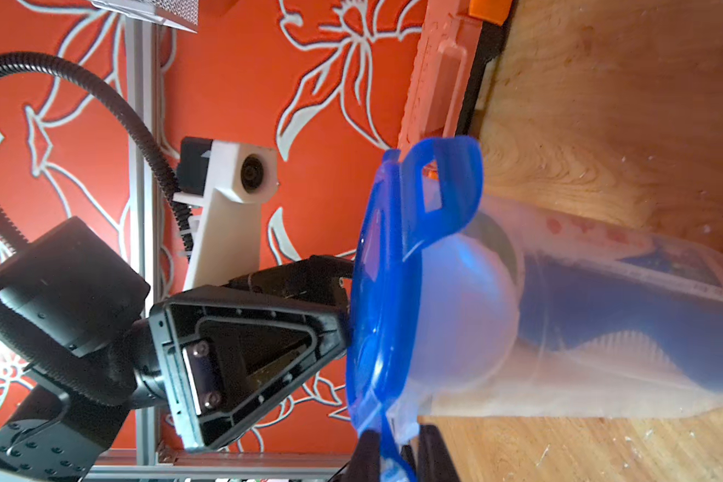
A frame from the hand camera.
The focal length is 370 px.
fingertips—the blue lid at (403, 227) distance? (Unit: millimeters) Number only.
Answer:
53
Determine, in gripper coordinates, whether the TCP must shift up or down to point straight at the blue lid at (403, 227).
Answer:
up
